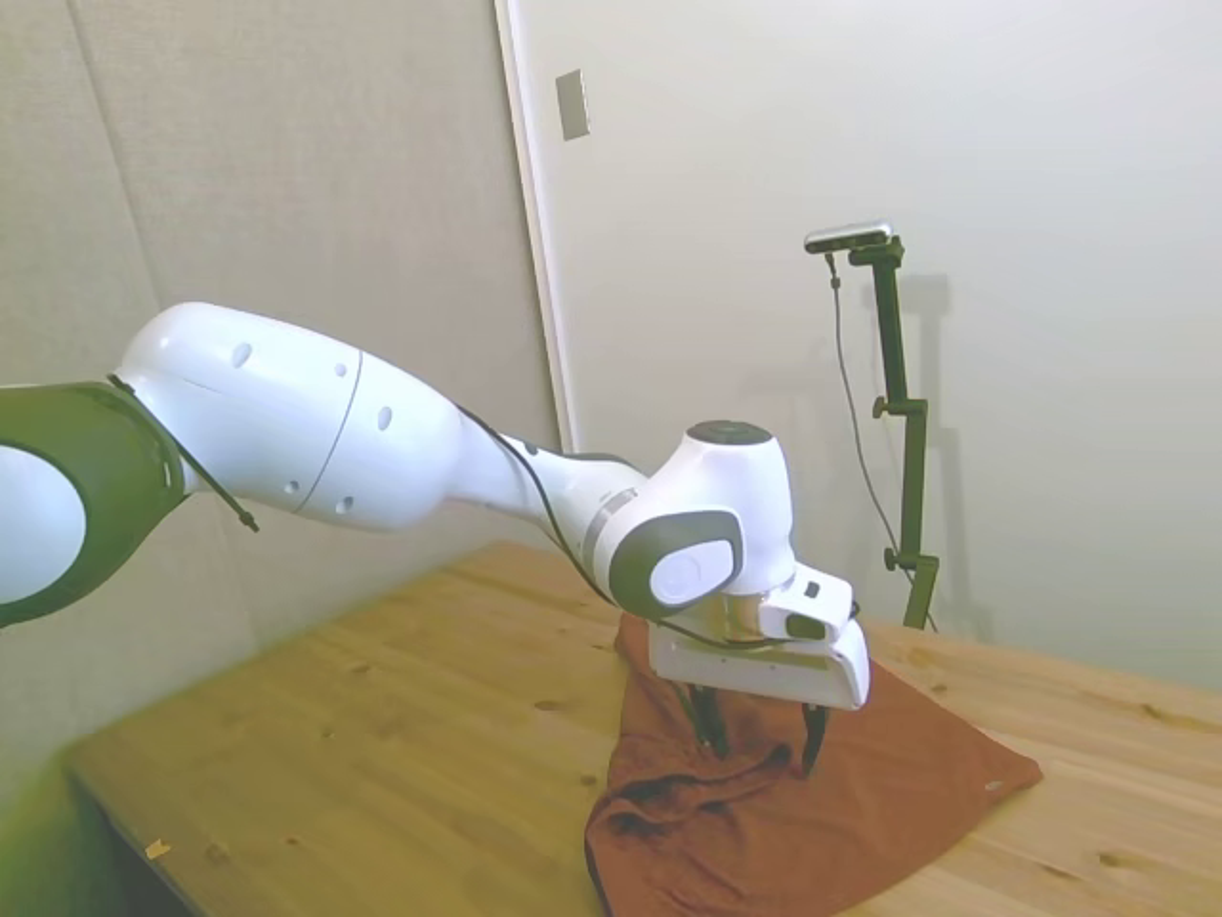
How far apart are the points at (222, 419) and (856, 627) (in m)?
0.498
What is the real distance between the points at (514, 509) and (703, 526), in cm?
16.2
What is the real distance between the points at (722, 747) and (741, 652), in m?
0.126
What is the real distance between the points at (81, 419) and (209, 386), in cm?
6.7
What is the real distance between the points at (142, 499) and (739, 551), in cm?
38.8
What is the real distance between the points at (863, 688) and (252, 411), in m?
0.501
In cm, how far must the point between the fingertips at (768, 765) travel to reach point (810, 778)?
4.5
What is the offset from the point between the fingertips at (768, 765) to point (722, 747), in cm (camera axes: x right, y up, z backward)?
-4.3, 1.5, -0.4
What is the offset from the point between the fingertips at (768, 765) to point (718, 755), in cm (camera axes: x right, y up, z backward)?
-4.6, 0.6, -0.8
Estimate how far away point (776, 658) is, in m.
0.655
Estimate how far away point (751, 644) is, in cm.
64.2
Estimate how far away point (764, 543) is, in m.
0.595
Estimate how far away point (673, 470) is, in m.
0.580
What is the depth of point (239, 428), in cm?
40.8
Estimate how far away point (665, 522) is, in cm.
55.0
